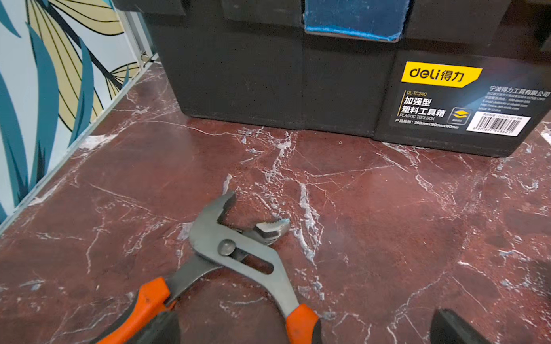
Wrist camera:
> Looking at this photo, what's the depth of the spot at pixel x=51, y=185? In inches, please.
10 inches
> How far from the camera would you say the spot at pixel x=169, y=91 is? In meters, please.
0.33 meters
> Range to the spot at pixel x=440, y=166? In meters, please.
0.23 meters
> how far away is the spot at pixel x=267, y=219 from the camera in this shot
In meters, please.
0.21 meters
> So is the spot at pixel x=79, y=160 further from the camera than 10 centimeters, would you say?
Yes
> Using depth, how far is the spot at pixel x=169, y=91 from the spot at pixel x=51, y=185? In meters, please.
0.14 meters
